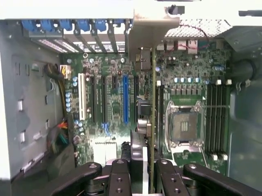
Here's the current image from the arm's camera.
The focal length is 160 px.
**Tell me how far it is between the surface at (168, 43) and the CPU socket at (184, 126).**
16.3 cm

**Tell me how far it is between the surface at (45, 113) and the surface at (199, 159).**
30.1 cm

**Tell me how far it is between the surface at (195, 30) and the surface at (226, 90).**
14.6 cm

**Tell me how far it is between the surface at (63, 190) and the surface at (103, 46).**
21.8 cm

